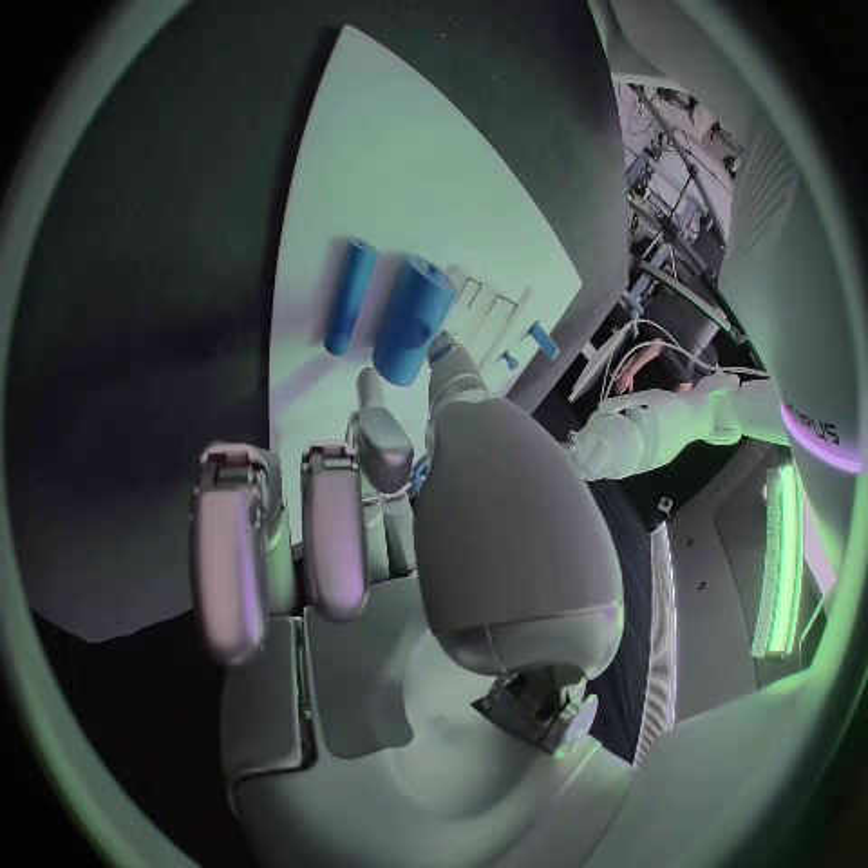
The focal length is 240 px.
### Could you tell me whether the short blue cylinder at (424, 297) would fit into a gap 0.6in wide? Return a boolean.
false

